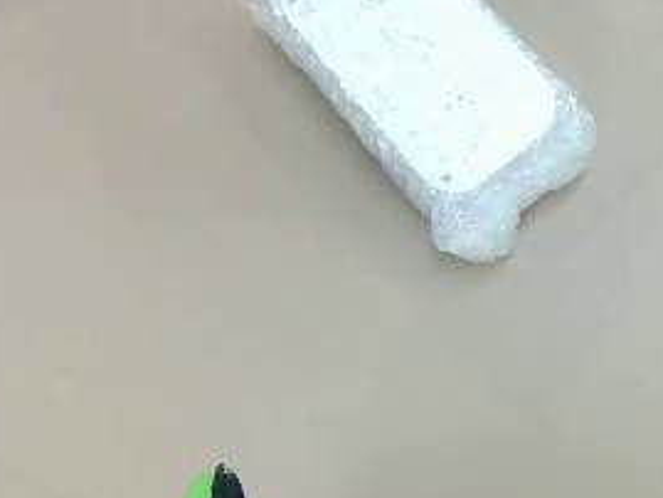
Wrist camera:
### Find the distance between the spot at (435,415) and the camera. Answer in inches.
Approximately 16.0in.

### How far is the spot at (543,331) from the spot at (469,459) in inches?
Approximately 2.7in.

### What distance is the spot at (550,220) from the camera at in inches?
Approximately 16.2in.

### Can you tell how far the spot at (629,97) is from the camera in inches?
Approximately 16.3in.

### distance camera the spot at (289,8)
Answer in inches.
Approximately 15.7in.

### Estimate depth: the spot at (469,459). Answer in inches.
Approximately 15.8in.

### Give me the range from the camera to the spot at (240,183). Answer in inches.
Approximately 17.4in.

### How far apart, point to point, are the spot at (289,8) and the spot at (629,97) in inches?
Approximately 6.7in.

